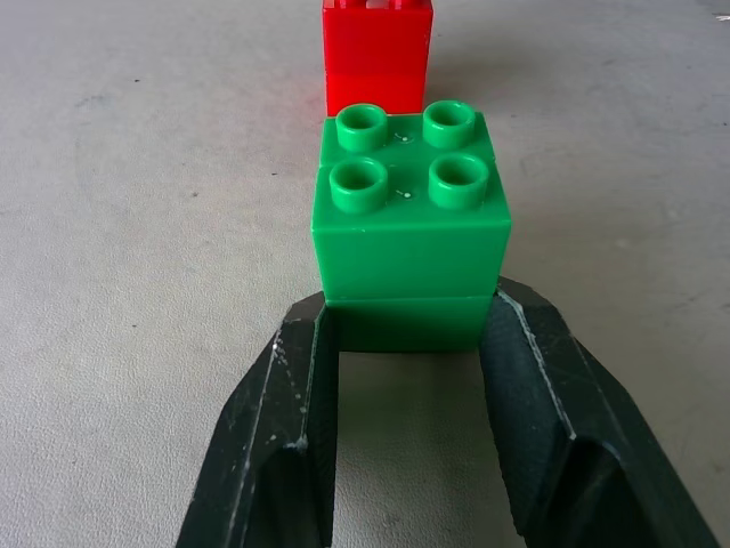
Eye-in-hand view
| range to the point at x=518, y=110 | 0.16 metres |
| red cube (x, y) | x=376, y=58 |
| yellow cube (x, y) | no yellow cube in view |
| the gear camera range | no gear in this image |
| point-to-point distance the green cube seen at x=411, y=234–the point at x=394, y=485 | 0.05 metres |
